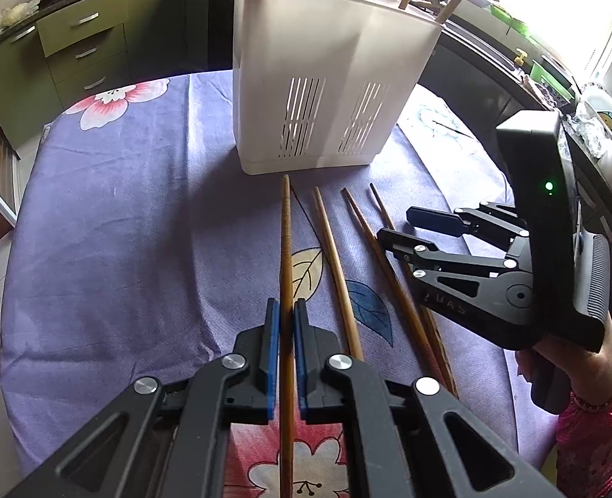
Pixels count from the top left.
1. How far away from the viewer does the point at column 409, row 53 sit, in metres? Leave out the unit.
0.150
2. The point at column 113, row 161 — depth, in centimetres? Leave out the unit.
21.0
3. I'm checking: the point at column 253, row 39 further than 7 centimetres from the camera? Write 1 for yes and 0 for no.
1
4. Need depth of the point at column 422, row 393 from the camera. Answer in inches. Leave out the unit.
2.6
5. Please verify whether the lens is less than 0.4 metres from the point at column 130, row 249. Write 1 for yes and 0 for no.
1
